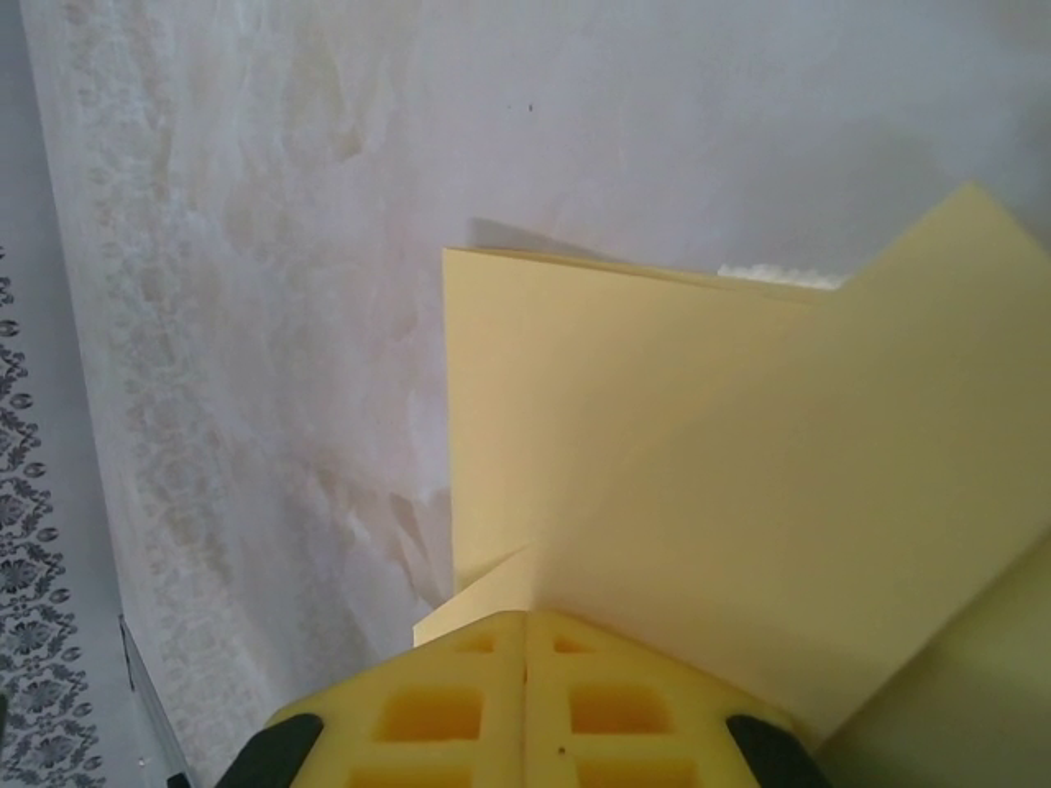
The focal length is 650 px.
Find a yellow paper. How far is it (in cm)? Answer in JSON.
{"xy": [844, 496], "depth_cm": 5.6}
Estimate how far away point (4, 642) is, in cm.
52.7
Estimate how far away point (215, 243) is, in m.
0.19
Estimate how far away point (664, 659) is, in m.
0.07
